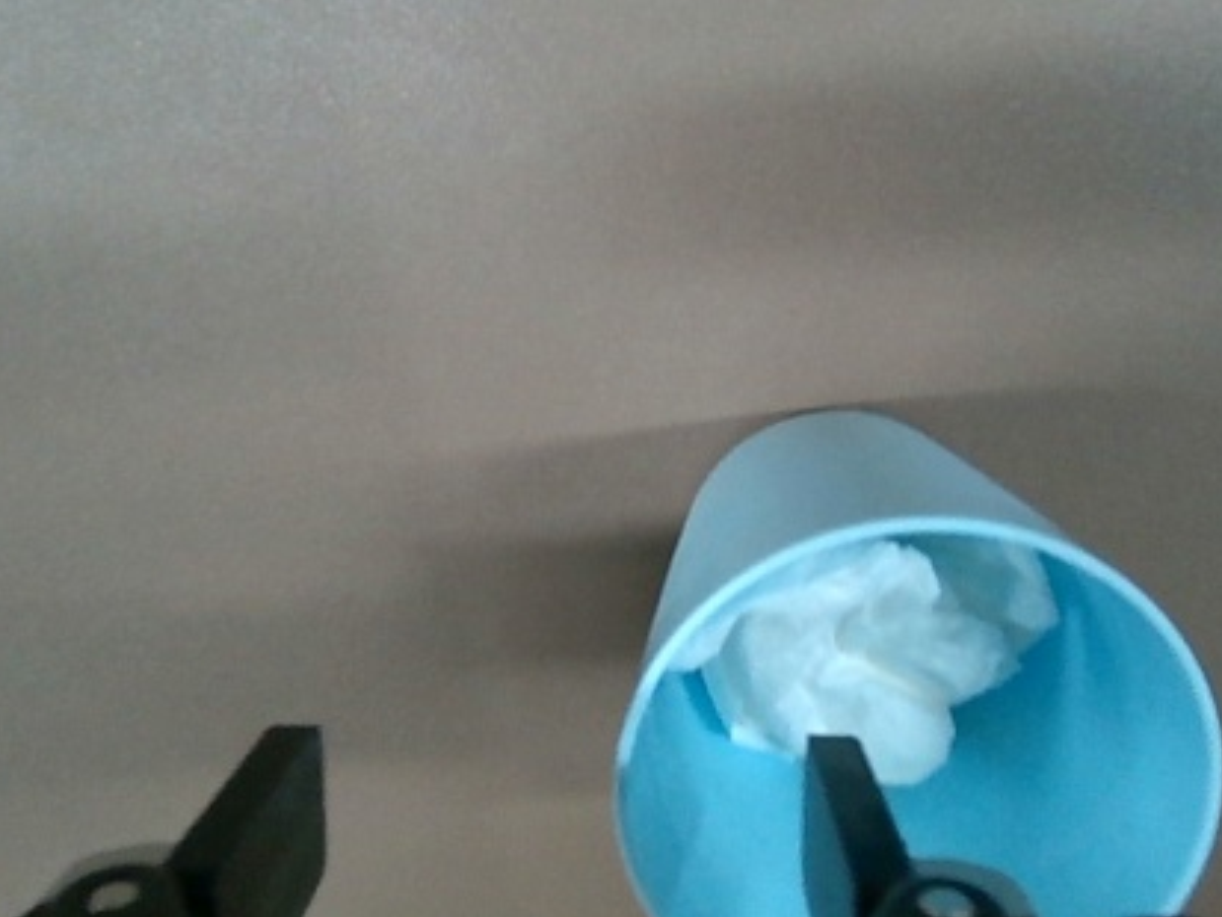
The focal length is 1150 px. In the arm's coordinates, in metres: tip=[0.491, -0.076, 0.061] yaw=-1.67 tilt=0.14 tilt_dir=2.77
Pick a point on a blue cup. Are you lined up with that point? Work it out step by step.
Blue cup: pixel (1075, 788)
Where the gripper would land: (596, 616)
Gap right in the picture: about 0.076 m
Gap up in the picture: about 0.000 m
Picture right, in the arm's axes = (cos(yaw), sin(yaw)) = (cos(-1.67), sin(-1.67)) = (-0.099, -0.995)
Picture up, in the arm's axes = (-sin(yaw), cos(yaw)) = (0.995, -0.099)
Move = gap right * picture right + gap up * picture up = 0.076 * (-0.099, -0.995) + 0.000 * (0.995, -0.099) = (-0.008, -0.076) m
Target = tip + move = (0.491, -0.076) + (-0.008, -0.076) = (0.483, -0.152) m
Length of the move = sqrt((-0.008)^2 + (-0.076)^2) = 0.076 m
Lined up (within 0.02 m)? 0.076 >= 0.02, so no
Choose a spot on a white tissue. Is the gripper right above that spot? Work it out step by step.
White tissue: pixel (877, 640)
Where the gripper would land: (596, 616)
Gap right in the picture: about 0.049 m
Gap up in the picture: about 0.016 m (as if seen from straight overhead; perspective puts the point's pixel below the landing spot)
Picture right, in the arm's axes = (cos(yaw), sin(yaw)) = (cos(-1.67), sin(-1.67)) = (-0.099, -0.995)
Picture up, in the arm's axes = (-sin(yaw), cos(yaw)) = (0.995, -0.099)
Move = gap right * picture right + gap up * picture up = 0.049 * (-0.099, -0.995) + 0.016 * (0.995, -0.099) = (0.011, -0.050) m
Target = tip + move = (0.491, -0.076) + (0.011, -0.050) = (0.502, -0.126) m
Length of the move = sqrt(0.011^2 + (-0.050)^2) = 0.051 m
Lined up (within 0.02 m)? 0.051 >= 0.02, so no
